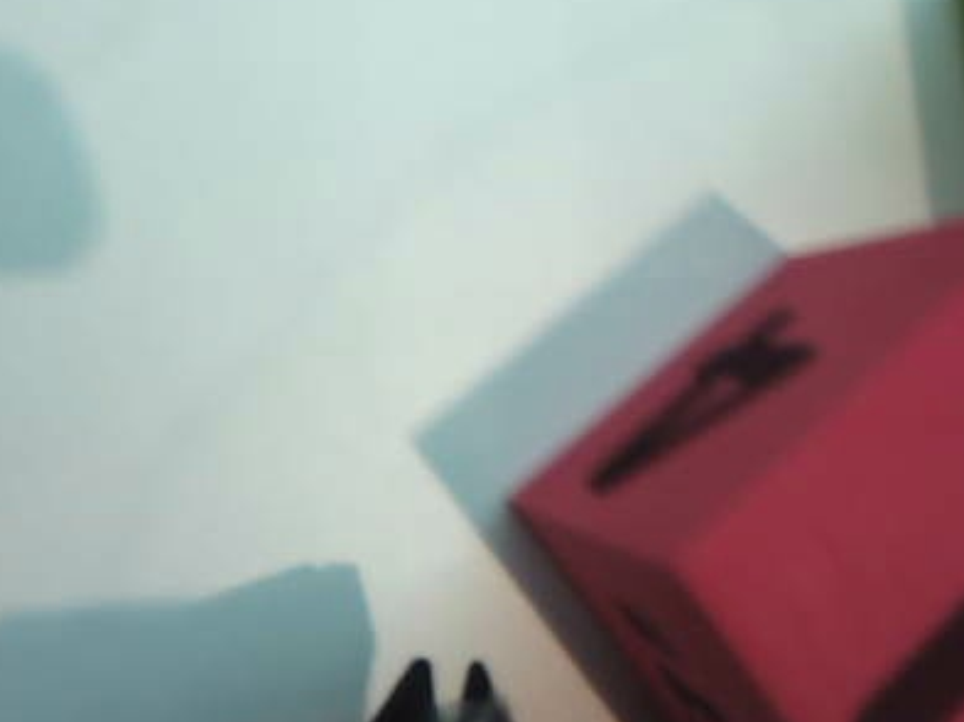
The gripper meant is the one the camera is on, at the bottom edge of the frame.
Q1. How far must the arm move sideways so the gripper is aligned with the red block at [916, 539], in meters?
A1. 0.039 meters right

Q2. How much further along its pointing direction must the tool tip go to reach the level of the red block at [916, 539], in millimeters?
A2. 6 millimeters

